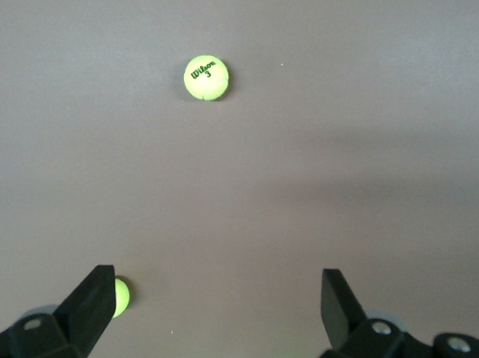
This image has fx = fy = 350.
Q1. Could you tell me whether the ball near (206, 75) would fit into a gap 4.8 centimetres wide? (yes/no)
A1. no

